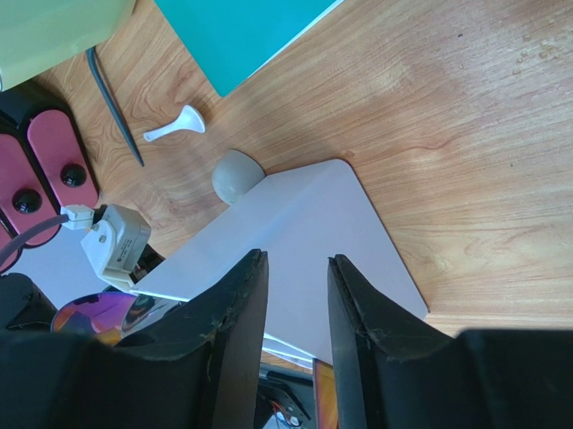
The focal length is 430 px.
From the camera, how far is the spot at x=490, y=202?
Depth: 23.0 cm.
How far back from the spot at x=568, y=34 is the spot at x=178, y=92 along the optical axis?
About 18.6 cm further away.
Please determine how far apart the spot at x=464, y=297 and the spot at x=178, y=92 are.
That's roughly 26.8 cm.
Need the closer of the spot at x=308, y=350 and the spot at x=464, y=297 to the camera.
The spot at x=308, y=350, I think.
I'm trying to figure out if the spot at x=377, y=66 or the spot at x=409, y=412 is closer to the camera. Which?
That's the spot at x=409, y=412.
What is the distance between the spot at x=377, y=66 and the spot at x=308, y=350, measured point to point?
Just about 15.9 cm.
